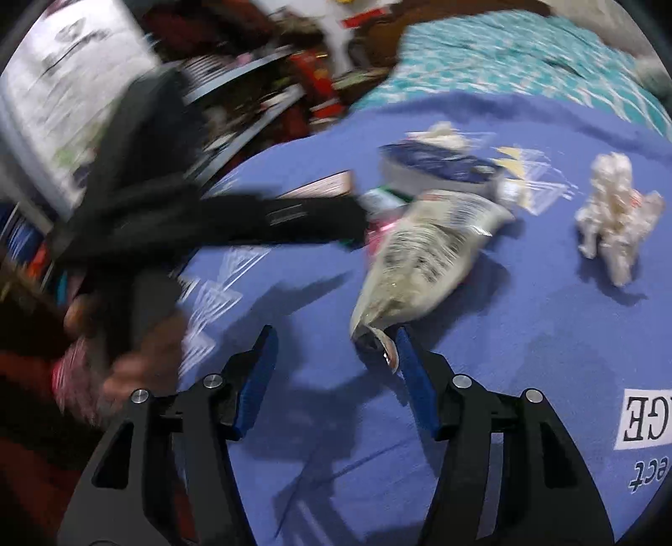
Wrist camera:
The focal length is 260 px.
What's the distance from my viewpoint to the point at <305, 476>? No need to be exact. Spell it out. Twelve centimetres
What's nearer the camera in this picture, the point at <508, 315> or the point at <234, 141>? The point at <508, 315>
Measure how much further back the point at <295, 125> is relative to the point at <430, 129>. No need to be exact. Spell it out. One hundred thirty-four centimetres
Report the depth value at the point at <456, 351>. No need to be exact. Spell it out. Thirteen centimetres
